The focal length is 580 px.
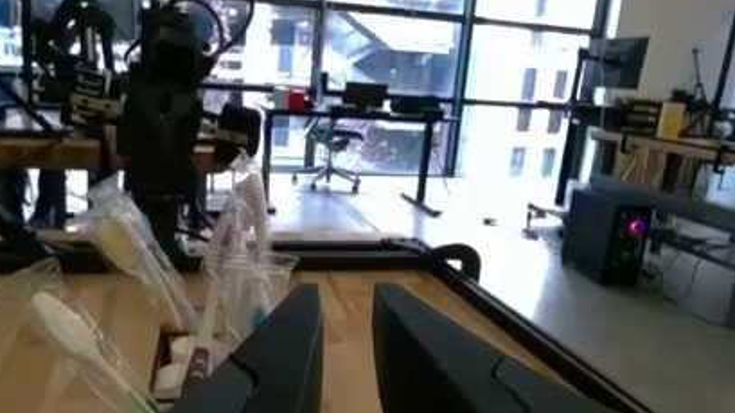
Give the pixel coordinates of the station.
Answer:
[185,318]

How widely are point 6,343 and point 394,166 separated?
4342mm

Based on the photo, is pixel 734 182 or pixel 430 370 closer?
pixel 430 370

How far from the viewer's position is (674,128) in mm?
3390

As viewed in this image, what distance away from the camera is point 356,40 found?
4.662 m

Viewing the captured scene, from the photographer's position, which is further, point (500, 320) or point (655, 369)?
point (655, 369)

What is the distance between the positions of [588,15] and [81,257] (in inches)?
207.61

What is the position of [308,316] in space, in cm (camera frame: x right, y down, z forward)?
(-0.9, 1.7, 8.9)

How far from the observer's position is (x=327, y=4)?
451.5cm

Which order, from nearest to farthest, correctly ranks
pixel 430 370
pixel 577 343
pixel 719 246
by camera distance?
pixel 430 370
pixel 577 343
pixel 719 246

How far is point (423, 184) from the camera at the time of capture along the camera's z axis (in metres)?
4.595

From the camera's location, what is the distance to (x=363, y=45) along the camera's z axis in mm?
4688

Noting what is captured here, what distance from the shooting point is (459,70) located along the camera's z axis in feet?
16.253

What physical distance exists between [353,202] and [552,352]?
3919 millimetres

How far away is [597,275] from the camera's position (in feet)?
10.827

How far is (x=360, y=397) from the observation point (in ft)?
1.570

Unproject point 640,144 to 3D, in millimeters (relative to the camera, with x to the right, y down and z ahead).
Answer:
(1495, -342, 3411)

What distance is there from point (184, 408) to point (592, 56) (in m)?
4.336
